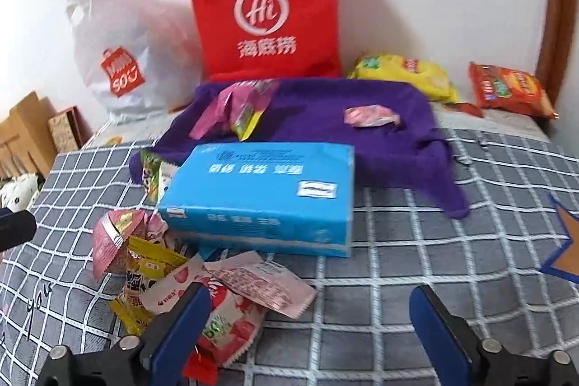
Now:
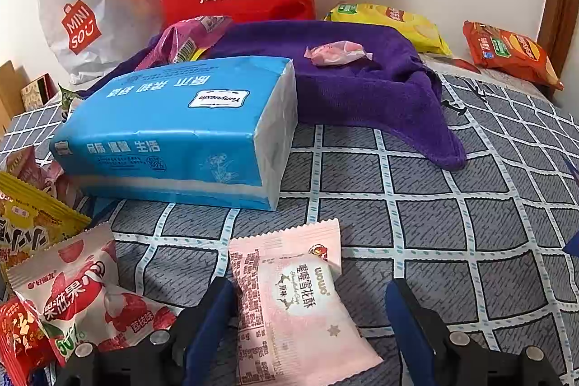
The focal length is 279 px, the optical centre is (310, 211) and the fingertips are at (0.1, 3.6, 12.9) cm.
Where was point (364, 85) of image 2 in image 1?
[399, 161]
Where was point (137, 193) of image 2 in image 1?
[242, 246]
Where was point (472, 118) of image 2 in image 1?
[475, 172]
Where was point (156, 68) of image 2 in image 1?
[239, 143]
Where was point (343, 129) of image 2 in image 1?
[384, 190]
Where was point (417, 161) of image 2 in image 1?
[436, 214]
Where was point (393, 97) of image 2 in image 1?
[419, 169]
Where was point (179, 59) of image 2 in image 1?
[241, 122]
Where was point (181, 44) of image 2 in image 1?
[241, 109]
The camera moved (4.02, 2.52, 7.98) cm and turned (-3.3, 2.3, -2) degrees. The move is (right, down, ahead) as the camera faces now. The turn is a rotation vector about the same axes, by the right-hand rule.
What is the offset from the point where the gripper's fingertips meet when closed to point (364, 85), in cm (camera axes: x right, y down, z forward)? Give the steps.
In image 1: (399, 161)
Lens distortion: too large to triangulate
Estimated depth ≈ 17.0 cm
Right of the camera ≈ 3.6 cm
Down from the camera ≈ -8.4 cm
Offset = (right, down, depth) - fingertips = (3.6, -8.4, 17.0) - (0.1, 3.6, 12.9) = (3.5, -12.0, 4.1) cm
Would the fingertips close on that exact spot? no
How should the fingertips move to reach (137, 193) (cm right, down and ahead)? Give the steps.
In image 1: (242, 246)
Lens distortion: too large to triangulate
Estimated depth ≈ 14.8 cm
Right of the camera ≈ -10.6 cm
Down from the camera ≈ -1.1 cm
Offset = (right, down, depth) - fingertips = (-10.6, -1.1, 14.8) - (0.1, 3.6, 12.9) = (-10.7, -4.7, 1.9) cm
Would the fingertips close on that exact spot? no
